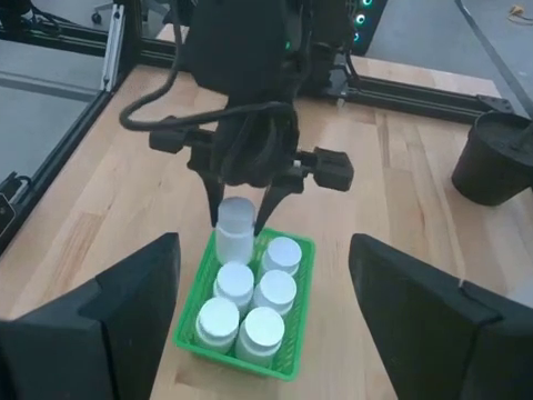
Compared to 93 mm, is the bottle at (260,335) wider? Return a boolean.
False
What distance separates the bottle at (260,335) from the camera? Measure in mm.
Close to 314 mm.
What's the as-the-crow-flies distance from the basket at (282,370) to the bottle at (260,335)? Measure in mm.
I get 39 mm.
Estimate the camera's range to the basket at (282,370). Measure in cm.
31.8 cm or so.
